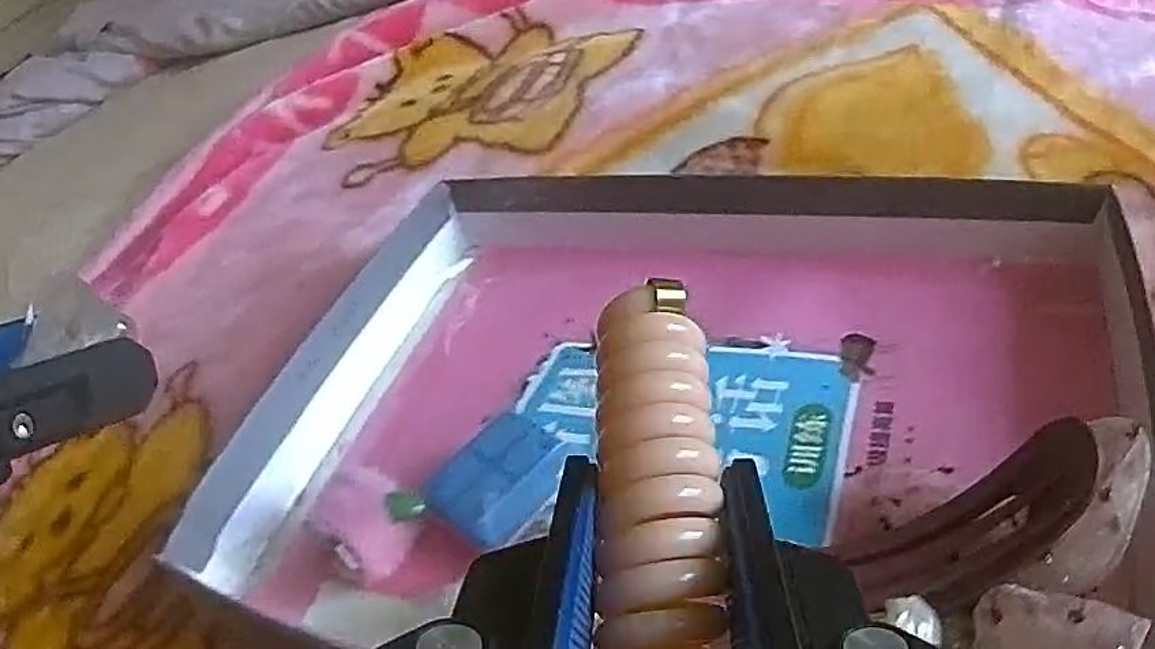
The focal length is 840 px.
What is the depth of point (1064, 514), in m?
0.187
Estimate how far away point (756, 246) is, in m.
0.357
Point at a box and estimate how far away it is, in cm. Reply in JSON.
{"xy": [896, 327], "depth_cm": 30.9}
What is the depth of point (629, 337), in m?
0.125
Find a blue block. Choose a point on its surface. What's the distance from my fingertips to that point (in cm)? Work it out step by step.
Where the fingertips would meet: at (665, 510), depth ≈ 12.9 cm
Blue block: at (495, 488), depth ≈ 25.5 cm
Forward = object depth − fingertip depth = 25.5 − 12.9 = 12.6 cm
Right of the fingertips ≈ -5.2 cm
Down from the fingertips ≈ 2.9 cm
Total distance = √(forward² + right² + down²) = √(12.6² + (-5.2)² + 2.9²) = 13.9 cm
